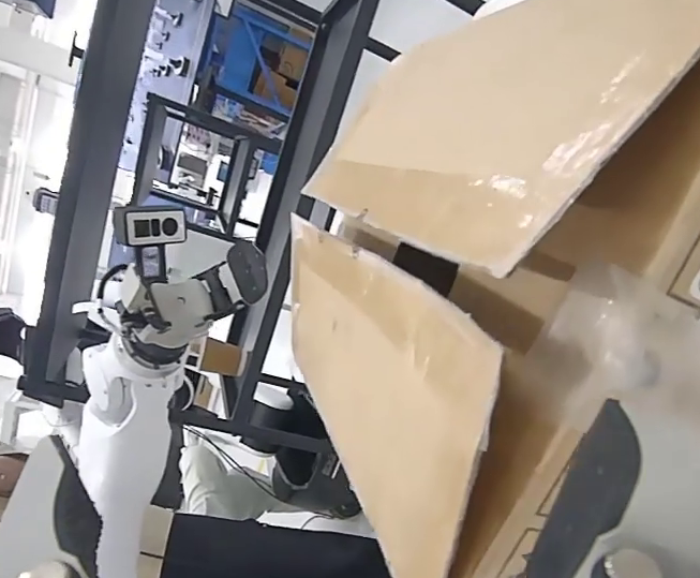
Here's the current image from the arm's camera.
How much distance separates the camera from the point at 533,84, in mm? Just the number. 196
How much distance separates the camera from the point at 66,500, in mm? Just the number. 92
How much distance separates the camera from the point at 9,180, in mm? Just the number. 5270
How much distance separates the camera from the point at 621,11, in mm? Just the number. 178
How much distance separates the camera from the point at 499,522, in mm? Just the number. 160
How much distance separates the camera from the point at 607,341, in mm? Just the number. 149
